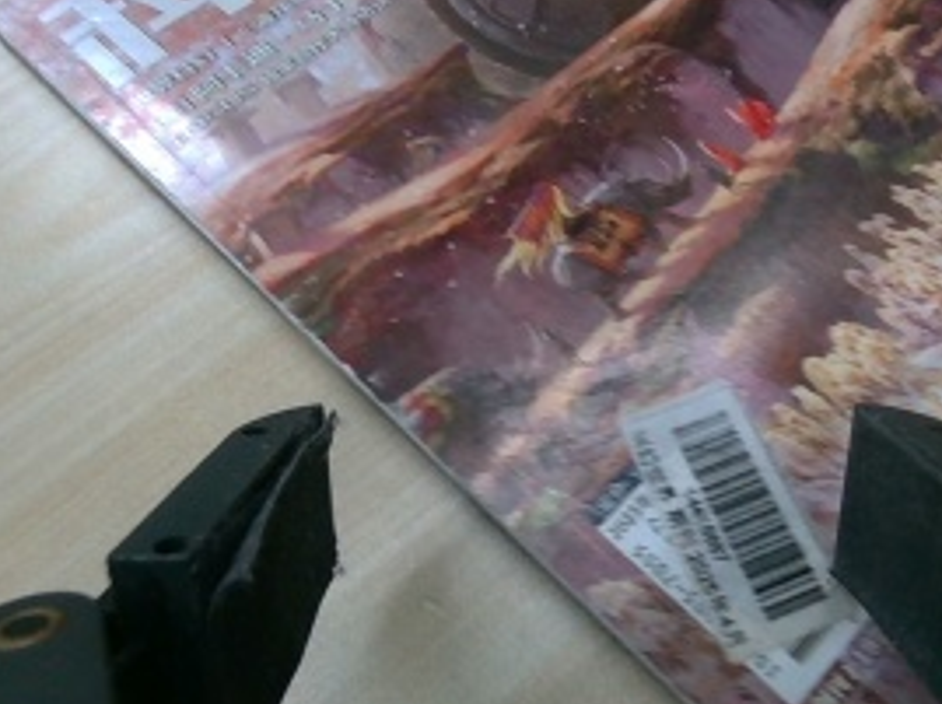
Looking at the magazine and the white barcode label at (737, 530), the one further back is the magazine.
Physically, the white barcode label at (737, 530) is about 40 mm in length.
The breadth of the white barcode label at (737, 530) is about 19 mm.
The white barcode label at (737, 530) and the magazine at (649, 211) are 61 mm apart.
